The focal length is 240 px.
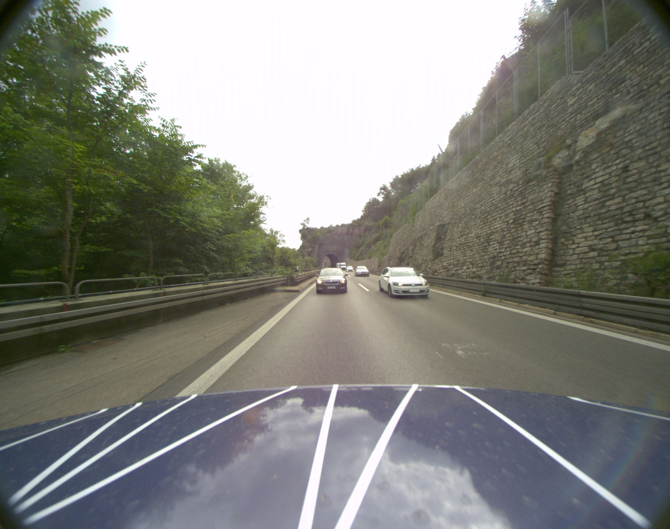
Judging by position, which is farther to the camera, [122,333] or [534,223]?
[534,223]

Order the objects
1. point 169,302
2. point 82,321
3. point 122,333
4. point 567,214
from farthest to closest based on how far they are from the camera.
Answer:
1. point 567,214
2. point 169,302
3. point 122,333
4. point 82,321

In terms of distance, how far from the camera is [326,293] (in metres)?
14.2

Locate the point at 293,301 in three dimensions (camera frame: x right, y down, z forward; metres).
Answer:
(-2.05, 1.64, 11.22)

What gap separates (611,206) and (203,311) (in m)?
13.1

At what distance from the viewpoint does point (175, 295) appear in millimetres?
7203

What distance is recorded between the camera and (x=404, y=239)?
29.6m

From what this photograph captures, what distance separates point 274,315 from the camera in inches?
324

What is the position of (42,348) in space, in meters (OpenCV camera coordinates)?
(-5.31, 1.46, 4.25)

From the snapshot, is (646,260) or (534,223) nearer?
(646,260)

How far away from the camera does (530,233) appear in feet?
29.6

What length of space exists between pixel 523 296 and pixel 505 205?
490 cm

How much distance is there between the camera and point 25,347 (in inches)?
152

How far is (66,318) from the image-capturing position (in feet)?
15.0

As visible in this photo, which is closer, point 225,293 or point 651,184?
point 651,184

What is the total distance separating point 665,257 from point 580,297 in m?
1.70

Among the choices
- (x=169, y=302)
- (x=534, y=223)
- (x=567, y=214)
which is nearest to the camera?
(x=169, y=302)

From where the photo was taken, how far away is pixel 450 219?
16228 millimetres

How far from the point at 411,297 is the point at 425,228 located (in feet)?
43.7

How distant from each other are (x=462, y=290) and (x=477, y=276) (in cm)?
98

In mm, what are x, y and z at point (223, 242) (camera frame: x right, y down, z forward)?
(-6518, -1438, 13589)

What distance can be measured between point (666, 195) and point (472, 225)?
7574 millimetres

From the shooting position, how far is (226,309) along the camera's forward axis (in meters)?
9.55
